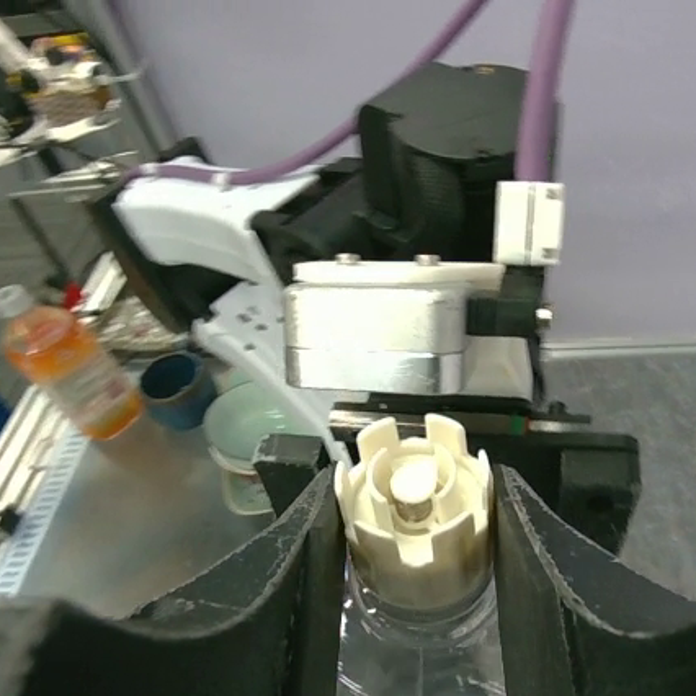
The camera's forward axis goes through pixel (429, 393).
in camera coordinates (x right, y up, z backward), what is the position of the bottle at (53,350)? use metres. Answer: (-0.393, 0.045, -0.660)
